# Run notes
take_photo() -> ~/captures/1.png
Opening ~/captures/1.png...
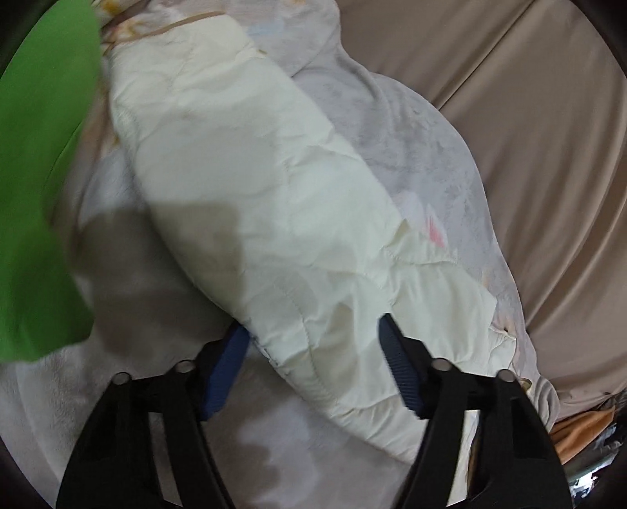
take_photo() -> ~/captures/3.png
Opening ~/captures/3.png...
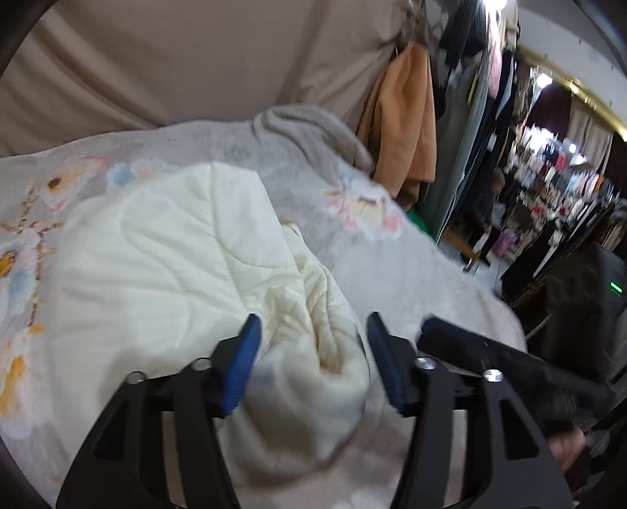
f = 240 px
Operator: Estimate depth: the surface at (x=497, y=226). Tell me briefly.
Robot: Roughly 2.675 m from the viewpoint.
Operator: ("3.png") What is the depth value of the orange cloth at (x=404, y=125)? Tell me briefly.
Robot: Somewhere near 0.608 m.
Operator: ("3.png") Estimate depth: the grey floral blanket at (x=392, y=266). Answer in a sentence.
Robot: The camera is 0.411 m from the grey floral blanket at (x=392, y=266).
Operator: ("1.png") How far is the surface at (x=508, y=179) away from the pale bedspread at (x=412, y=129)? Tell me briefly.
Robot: Best guess: 0.230 m.
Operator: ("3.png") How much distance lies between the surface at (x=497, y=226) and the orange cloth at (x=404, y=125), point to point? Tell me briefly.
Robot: Roughly 3.122 m in a straight line.
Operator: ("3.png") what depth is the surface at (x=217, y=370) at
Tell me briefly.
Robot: Around 0.070 m.
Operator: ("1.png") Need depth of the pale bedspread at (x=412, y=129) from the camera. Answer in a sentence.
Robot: Its depth is about 0.268 m.
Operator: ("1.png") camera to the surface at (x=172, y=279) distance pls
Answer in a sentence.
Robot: It's 0.102 m away.
